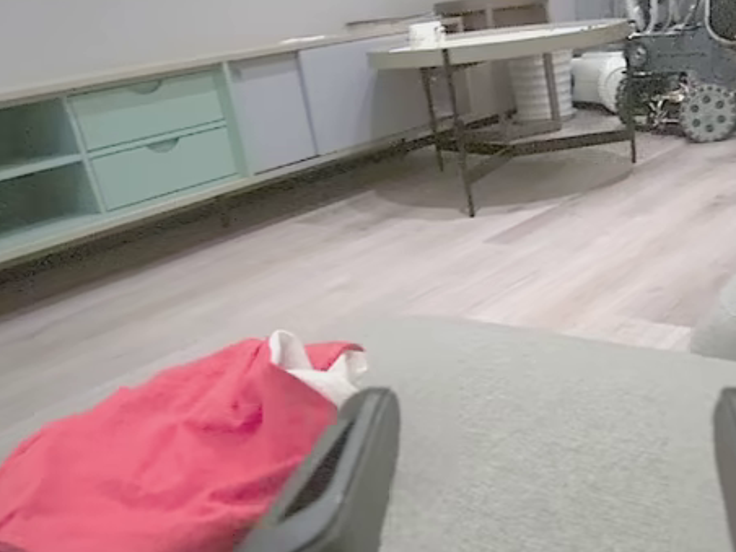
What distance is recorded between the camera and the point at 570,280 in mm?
1686

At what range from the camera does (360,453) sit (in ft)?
0.319

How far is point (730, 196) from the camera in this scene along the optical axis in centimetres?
205.3

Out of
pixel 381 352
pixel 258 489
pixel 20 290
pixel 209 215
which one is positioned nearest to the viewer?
pixel 258 489

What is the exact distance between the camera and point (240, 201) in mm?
2957

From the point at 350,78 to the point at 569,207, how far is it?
863 millimetres

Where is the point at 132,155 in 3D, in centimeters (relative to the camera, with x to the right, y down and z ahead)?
(-57.5, -29.7, 224.3)

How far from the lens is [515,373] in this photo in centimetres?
50.7

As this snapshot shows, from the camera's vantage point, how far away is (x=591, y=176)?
2.506 meters

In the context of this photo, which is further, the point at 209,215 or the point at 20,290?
the point at 209,215

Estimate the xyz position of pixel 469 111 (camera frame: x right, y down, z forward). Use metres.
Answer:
(0.416, -0.661, 3.310)

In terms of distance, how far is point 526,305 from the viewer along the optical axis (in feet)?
5.188

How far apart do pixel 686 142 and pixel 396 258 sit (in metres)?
1.352

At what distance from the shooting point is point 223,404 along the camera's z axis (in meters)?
0.429

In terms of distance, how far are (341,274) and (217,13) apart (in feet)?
3.805

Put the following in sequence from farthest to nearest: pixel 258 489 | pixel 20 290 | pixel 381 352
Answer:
pixel 20 290 > pixel 381 352 > pixel 258 489

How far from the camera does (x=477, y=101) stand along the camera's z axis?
11.036ft

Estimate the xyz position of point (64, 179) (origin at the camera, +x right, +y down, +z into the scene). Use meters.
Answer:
(-0.737, -0.232, 2.246)

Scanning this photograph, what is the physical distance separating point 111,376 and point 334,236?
81.5 cm

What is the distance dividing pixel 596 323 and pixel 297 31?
6.089ft

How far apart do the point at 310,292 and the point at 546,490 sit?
1.554 meters

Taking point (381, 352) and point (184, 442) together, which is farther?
point (381, 352)

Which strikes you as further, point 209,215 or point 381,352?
point 209,215
